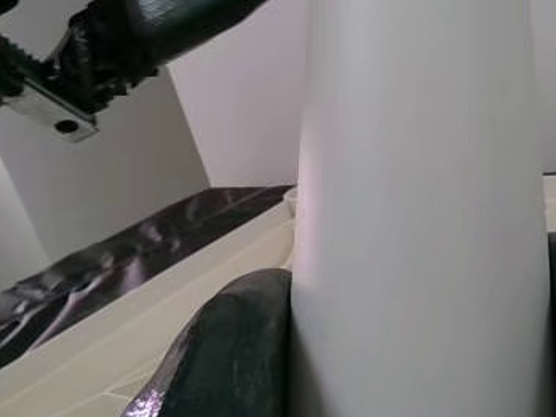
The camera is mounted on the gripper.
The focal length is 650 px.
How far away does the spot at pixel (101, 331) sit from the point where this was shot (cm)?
Looks like 52.6 cm.
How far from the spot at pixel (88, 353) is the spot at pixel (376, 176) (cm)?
Somewhere around 44.1 cm.
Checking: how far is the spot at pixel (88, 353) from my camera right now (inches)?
It's about 18.9 in away.
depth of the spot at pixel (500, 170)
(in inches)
It's about 3.0 in away.
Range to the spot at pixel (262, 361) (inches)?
Roughly 2.7 in from the viewpoint.
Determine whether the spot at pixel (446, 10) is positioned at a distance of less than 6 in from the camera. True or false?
true
